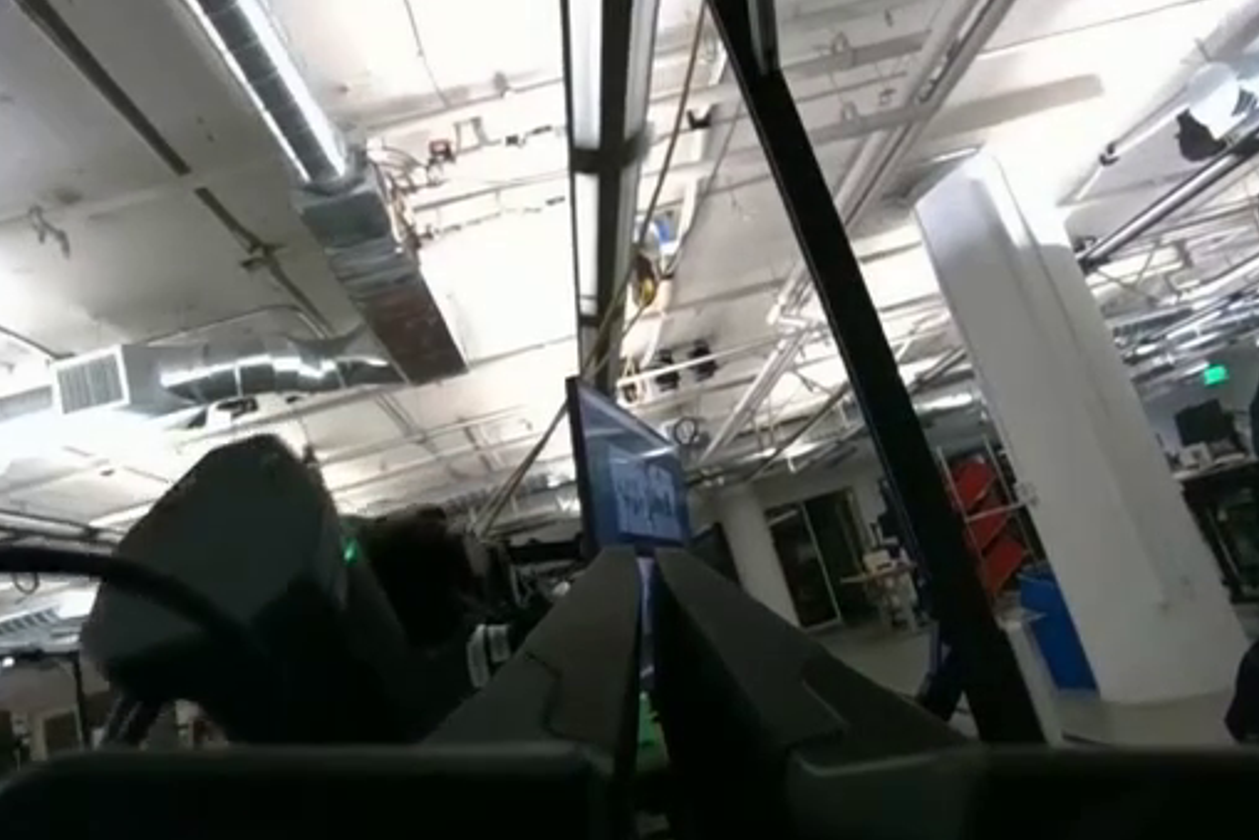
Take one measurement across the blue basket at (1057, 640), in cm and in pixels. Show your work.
Actual size ≈ 59.1 cm
Opposite edges: (1030, 572), (1077, 690)
Size in the image = √((1077 - 1030)² + (690 - 572)²) = 127 px
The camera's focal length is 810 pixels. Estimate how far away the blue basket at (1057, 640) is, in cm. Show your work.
Depth = focal length × actual size / size in the image = 810 × 59.1 / 127 = 376.9 cm
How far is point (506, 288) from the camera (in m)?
3.795
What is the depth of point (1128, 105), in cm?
359.8
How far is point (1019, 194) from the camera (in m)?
3.746
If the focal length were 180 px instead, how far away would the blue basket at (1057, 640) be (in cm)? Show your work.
Depth = focal length × actual size / size in the image = 180 × 59.1 / 127 = 83.8 cm
